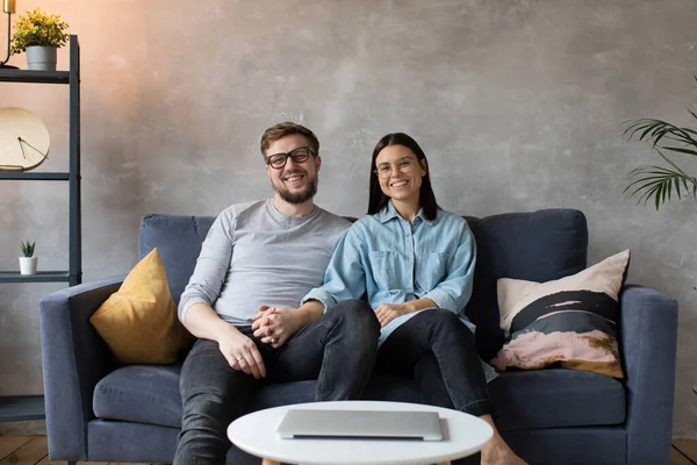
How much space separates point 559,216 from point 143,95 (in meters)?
1.71

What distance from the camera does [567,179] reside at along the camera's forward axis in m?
3.01

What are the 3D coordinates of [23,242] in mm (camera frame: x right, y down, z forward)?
(-1313, 40, 3004)

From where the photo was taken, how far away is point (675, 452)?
2805mm

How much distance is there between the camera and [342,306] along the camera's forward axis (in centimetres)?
202

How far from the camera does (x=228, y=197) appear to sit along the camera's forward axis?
9.99 feet

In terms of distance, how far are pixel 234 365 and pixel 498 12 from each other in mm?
1828

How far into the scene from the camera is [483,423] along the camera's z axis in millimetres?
1495

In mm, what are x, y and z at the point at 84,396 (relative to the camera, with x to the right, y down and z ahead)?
(-769, 478, 2162)

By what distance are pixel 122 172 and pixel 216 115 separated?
45 cm

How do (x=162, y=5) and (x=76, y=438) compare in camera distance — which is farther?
(x=162, y=5)

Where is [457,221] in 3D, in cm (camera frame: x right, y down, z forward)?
(37, -4, 252)

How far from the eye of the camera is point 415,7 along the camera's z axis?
301cm

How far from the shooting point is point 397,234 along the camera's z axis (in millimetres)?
2500

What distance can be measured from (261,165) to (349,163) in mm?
358

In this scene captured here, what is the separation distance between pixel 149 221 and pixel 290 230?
1.96 feet

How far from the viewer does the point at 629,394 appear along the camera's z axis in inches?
84.6

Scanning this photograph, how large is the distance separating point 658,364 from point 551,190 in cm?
107

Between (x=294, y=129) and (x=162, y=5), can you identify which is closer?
(x=294, y=129)

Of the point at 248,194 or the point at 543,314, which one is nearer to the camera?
the point at 543,314

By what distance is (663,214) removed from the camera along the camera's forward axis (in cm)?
300
